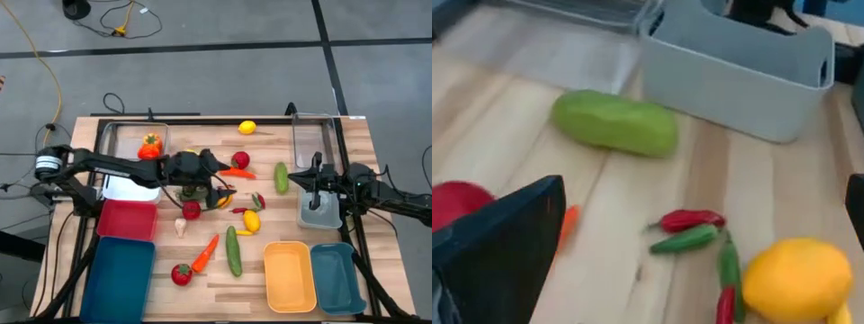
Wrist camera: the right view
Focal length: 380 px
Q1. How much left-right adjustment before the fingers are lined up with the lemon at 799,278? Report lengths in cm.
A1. Right by 7.1 cm.

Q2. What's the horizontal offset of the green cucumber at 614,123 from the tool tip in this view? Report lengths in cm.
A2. Left by 6.2 cm.

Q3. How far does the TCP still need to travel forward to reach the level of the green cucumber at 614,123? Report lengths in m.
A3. About 0.222 m.

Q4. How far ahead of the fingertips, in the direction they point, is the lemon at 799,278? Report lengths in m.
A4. About 0.100 m.

